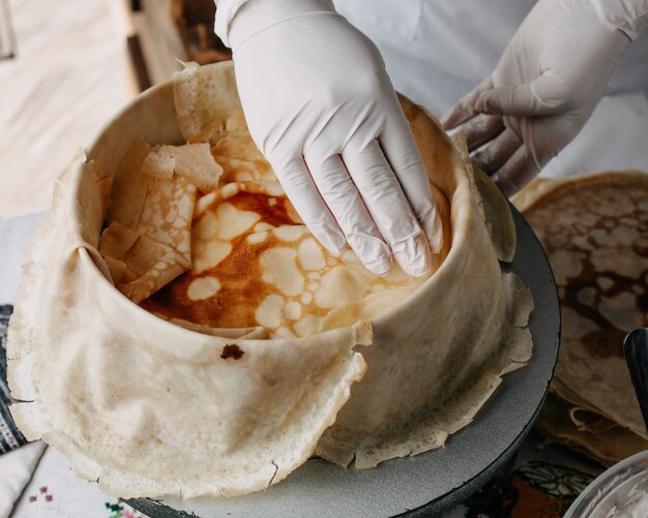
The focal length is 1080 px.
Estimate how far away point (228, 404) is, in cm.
61.1
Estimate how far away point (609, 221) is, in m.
0.902
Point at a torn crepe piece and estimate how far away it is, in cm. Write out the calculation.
Location: (155, 215)
Edges: (126, 296), (178, 147)
Size in the image = sqrt((178 - 126)^2 + (296 - 147)^2) = 158 px
Actual size: about 10.5 cm
Distance = focal length * actual size / size in the image = 1080 * 10.5 / 158 = 71.8 cm
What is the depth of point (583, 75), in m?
0.845
